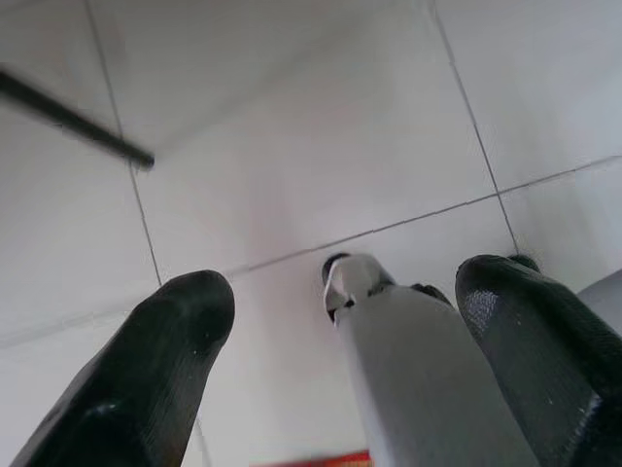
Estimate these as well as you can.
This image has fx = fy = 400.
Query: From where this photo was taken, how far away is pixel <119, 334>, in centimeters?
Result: Around 6.9 cm.
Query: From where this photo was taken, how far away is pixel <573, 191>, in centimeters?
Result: Around 61.8 cm.
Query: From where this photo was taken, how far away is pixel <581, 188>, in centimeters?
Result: Around 61.8 cm.
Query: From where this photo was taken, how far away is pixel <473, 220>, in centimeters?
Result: Around 61.5 cm.
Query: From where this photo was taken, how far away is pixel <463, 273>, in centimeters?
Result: Around 9.9 cm.
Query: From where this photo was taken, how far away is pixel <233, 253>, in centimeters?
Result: Around 62.8 cm.
